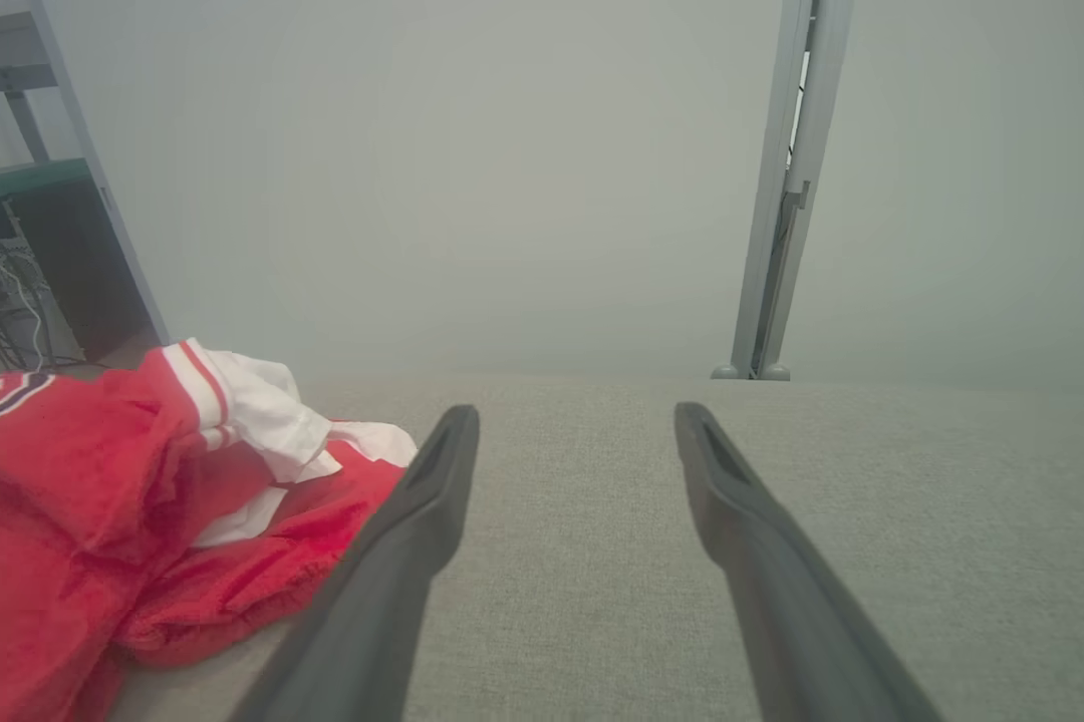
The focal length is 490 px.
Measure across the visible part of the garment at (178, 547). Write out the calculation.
True size ≈ 14.6 cm
Opposite edges: (178, 344), (178, 662)
Size in the image = 662 − 344 = 318 px
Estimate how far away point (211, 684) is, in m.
0.208
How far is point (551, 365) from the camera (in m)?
0.780
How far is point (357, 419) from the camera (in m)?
0.401
